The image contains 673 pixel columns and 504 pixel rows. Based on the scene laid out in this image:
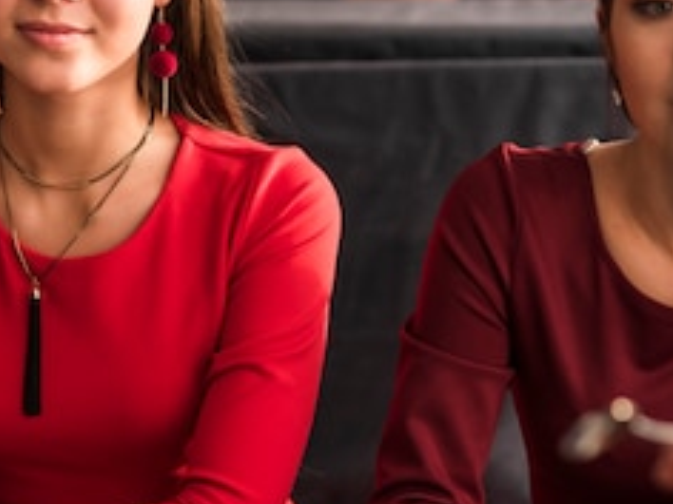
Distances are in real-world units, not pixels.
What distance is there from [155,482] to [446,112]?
853mm

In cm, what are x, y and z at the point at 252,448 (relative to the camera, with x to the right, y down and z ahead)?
(-7, 17, 203)

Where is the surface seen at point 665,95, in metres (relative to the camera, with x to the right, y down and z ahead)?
(0.27, -0.13, 2.01)

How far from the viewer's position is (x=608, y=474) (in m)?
2.08

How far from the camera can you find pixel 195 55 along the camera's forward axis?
2.29m

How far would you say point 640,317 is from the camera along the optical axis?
6.85 feet

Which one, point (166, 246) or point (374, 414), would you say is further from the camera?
point (374, 414)

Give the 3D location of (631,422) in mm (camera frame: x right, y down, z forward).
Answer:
(160, 94, 1317)

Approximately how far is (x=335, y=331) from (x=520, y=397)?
0.74 metres

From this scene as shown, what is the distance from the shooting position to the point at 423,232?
9.44ft

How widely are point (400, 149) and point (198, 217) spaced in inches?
28.1

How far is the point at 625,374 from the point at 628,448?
0.21ft

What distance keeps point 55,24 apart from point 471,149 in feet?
2.80

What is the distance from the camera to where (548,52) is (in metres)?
2.92

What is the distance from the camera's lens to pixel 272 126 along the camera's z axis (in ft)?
9.38

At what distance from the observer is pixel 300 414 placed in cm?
209

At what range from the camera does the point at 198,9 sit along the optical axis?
2.26 m

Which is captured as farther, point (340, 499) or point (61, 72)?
point (340, 499)

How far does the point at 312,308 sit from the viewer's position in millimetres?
2133

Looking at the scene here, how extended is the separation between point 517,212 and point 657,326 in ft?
0.51

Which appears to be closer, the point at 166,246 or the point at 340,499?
the point at 166,246
